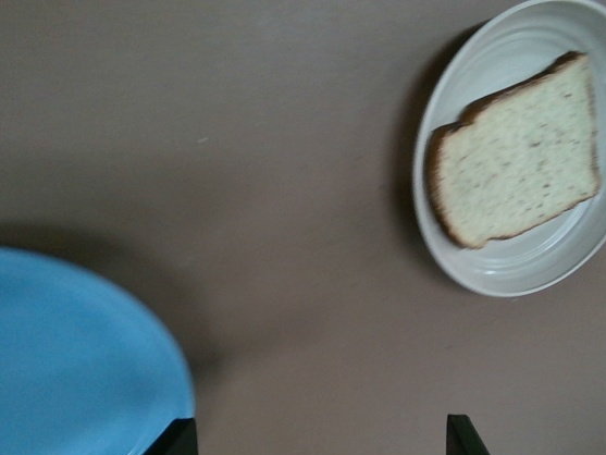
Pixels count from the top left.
The blue plate at (77, 370) sits on which side of the fingers, left or right?
Answer: Left
How far ahead of the fingertips, along the gripper's axis, is the blue plate at (77, 370)? In meters, please.
Answer: About 0.073 m
